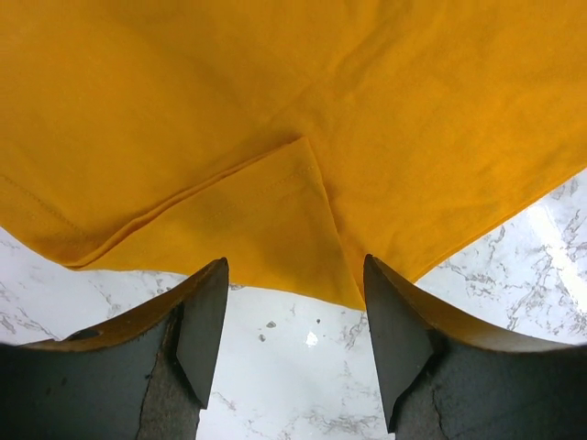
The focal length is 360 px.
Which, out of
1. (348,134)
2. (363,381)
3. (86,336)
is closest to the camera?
(86,336)

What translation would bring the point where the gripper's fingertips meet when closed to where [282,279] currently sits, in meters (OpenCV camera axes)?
(-0.006, 0.011, 0.033)

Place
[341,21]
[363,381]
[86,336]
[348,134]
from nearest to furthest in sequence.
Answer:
[86,336], [341,21], [348,134], [363,381]

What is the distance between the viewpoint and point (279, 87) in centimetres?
14.2

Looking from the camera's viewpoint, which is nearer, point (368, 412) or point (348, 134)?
point (348, 134)

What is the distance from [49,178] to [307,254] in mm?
124

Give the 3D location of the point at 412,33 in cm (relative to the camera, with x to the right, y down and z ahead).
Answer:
(4.2, -7.0, 13.3)

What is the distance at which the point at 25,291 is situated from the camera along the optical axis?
198 mm

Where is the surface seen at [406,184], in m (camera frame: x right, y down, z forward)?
(0.049, -0.017, 0.163)

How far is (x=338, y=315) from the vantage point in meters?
0.20

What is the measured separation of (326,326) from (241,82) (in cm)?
13.9

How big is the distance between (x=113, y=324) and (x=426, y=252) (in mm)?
144

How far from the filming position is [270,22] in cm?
13.1

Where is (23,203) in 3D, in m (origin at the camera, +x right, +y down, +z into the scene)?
(-0.130, -0.008, 0.167)

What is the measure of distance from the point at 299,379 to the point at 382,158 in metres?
0.15

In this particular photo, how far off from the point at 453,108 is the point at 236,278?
12.8 centimetres

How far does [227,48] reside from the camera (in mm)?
136

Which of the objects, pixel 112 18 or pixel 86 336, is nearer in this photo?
pixel 86 336

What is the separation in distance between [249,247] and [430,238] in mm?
88

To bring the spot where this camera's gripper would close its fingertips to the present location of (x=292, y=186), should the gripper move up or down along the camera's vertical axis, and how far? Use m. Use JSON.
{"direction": "up", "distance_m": 0.034}

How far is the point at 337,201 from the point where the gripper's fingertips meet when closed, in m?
0.04

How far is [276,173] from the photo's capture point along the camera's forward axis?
6.23 inches

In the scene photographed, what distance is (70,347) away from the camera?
5.9 cm

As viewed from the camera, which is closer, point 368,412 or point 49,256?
point 49,256

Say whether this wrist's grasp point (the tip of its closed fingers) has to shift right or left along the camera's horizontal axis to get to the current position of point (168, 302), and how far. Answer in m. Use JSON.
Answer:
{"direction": "left", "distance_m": 0.033}

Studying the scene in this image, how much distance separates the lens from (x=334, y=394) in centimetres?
23.7

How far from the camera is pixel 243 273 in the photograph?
184mm
